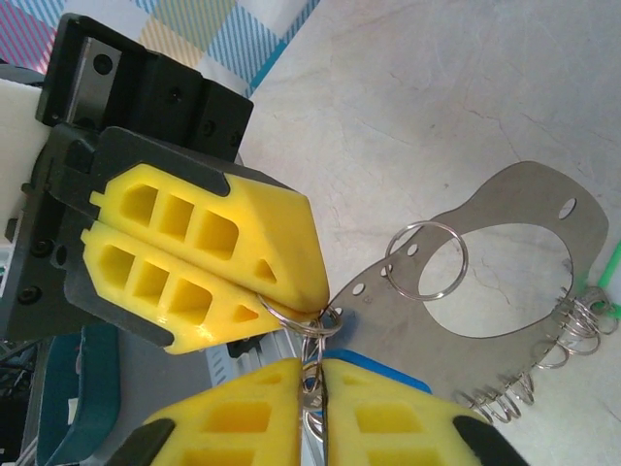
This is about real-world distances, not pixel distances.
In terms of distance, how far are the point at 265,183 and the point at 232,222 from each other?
14 millimetres

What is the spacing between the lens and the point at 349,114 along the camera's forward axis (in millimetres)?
409

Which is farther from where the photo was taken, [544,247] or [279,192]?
[544,247]

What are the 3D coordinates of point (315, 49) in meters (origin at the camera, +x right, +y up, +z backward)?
(0.013, 0.242, -0.499)

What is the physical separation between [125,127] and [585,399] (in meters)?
0.254

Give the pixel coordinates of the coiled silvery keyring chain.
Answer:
(529, 379)

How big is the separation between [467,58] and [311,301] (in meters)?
0.311

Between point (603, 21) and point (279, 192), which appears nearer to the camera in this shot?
point (279, 192)

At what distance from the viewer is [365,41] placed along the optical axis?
0.429 meters

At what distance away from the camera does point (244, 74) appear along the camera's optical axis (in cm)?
62.1

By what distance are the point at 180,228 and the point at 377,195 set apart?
0.267 m

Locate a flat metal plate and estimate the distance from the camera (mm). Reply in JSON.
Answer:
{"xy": [505, 320], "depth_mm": 240}

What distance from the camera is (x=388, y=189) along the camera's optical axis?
34.0 centimetres

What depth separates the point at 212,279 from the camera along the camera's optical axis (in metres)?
0.098

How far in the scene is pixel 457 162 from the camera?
0.981 feet

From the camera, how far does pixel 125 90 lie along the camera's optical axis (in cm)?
12.6

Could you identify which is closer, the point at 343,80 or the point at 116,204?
the point at 116,204

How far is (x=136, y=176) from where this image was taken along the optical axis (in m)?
0.099

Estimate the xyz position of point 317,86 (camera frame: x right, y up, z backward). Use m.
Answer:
(0.014, 0.181, -0.469)

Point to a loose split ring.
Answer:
(427,260)
